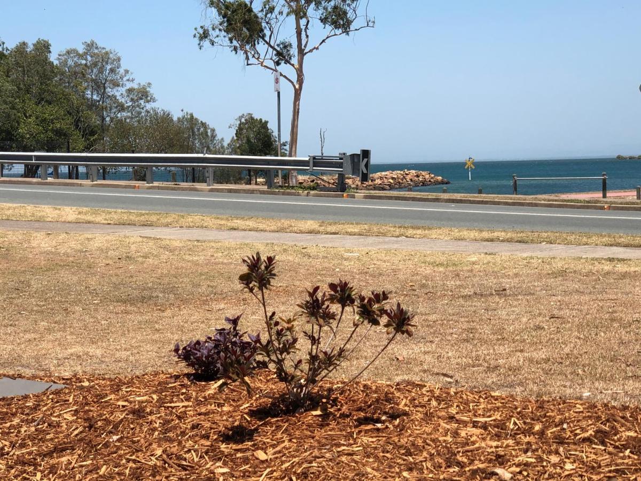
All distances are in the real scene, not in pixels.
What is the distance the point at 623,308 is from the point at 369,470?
4544mm

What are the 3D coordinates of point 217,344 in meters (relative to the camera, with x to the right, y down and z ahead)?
(-0.63, 0.63, 4.73)

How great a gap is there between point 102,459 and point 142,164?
23.3 m

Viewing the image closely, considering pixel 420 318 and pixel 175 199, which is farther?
pixel 175 199

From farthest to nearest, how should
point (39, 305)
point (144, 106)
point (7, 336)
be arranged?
point (144, 106) → point (39, 305) → point (7, 336)

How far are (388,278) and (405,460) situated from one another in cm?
548

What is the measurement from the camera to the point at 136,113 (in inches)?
2778

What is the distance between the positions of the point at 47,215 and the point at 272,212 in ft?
15.5

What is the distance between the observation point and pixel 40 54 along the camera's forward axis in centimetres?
5728

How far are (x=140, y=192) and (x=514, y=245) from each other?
13235 mm

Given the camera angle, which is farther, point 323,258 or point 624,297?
point 323,258

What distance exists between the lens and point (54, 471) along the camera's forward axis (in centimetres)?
359

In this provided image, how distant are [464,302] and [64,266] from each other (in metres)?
5.02

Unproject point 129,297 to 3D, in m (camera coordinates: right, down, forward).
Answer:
(-1.93, 0.58, 7.85)

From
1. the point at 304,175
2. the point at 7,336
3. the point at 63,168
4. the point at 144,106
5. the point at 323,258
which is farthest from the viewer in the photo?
the point at 144,106

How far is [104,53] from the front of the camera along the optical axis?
69500mm

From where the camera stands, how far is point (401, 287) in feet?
27.5

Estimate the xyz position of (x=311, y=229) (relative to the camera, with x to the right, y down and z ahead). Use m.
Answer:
(-0.16, -0.21, 14.12)

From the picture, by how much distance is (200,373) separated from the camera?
482 cm

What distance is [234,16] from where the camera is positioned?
107 feet

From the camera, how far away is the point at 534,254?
10961 millimetres

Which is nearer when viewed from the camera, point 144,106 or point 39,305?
point 39,305

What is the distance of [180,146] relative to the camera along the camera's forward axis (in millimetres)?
54344
